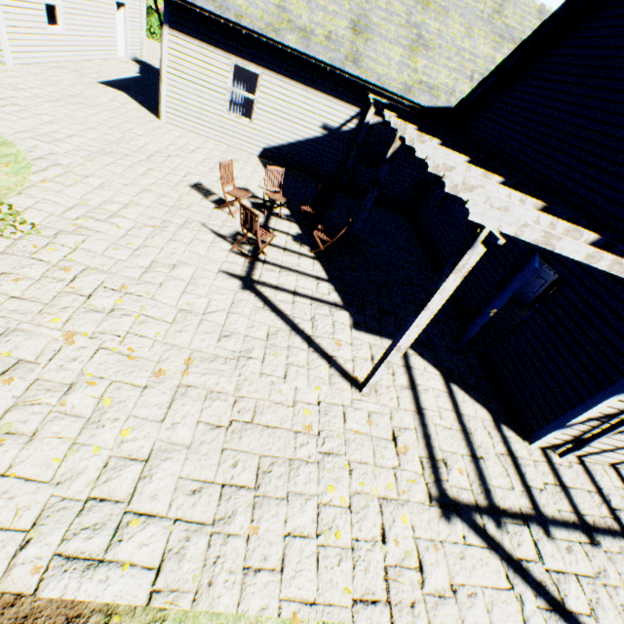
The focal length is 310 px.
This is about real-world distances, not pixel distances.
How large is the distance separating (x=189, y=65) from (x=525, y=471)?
13848mm

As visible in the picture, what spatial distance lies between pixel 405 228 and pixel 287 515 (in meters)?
10.3

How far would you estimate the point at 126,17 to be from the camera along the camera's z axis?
15.4 m

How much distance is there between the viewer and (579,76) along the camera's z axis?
21.5 ft

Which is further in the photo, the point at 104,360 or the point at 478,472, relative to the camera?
the point at 478,472

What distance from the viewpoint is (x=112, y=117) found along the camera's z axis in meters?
9.95

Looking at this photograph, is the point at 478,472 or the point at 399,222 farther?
the point at 399,222

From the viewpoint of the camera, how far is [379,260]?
8.80 meters

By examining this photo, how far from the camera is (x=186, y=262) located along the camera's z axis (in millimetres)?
5973

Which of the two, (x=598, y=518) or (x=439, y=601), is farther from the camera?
(x=598, y=518)

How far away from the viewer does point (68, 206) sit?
19.8 ft

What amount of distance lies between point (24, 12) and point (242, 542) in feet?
54.3

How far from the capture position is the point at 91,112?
9672 mm

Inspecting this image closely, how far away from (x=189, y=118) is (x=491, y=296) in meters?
11.4

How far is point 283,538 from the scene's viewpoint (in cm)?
325

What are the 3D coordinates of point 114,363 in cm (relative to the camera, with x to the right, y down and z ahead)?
(-255, 66, 404)

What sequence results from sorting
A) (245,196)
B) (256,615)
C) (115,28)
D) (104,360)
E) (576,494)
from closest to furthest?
(256,615) < (104,360) < (576,494) < (245,196) < (115,28)

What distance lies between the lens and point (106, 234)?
19.1 feet

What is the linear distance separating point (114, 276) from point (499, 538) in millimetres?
6752

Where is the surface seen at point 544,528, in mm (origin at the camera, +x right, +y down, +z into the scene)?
(3237, 3020, 4344)

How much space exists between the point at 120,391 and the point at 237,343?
66.5 inches

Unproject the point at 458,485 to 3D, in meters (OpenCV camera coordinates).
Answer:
(2.07, 2.44, 4.40)

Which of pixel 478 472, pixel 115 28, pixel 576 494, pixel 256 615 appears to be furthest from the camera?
pixel 115 28
